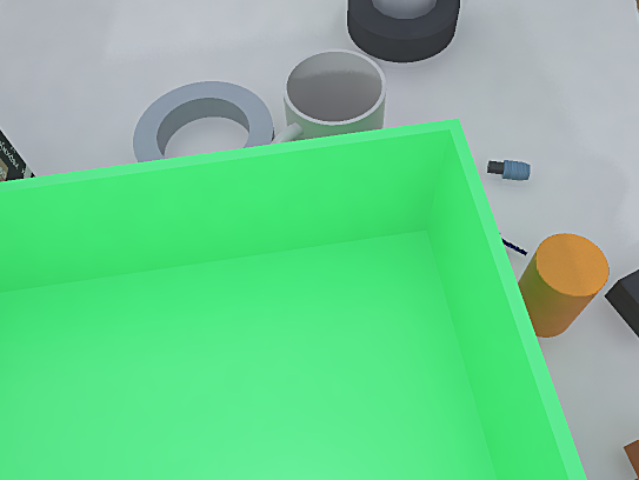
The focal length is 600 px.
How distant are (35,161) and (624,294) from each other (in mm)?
471

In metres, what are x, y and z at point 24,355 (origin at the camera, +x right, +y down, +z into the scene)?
(-0.206, 0.081, 0.417)

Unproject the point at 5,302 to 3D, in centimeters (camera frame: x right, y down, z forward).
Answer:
(-23.0, 4.6, 43.8)

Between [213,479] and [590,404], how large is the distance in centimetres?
24.6

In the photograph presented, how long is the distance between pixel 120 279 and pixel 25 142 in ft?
0.57

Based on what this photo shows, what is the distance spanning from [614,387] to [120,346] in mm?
335

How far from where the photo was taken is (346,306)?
0.43 metres

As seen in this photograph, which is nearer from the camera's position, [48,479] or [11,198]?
[11,198]

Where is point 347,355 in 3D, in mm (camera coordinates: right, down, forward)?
(19, 79, 408)

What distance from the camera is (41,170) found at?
19.75 inches

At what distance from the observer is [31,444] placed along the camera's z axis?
0.39 meters

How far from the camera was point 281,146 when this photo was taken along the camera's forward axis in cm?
35.2

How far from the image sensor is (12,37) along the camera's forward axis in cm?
58.6

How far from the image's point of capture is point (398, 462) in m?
0.37

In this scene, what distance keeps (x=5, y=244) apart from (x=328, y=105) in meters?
0.26

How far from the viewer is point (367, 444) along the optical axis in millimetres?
379

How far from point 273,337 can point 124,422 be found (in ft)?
0.37

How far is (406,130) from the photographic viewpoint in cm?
35.5

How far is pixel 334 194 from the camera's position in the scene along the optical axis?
1.298ft
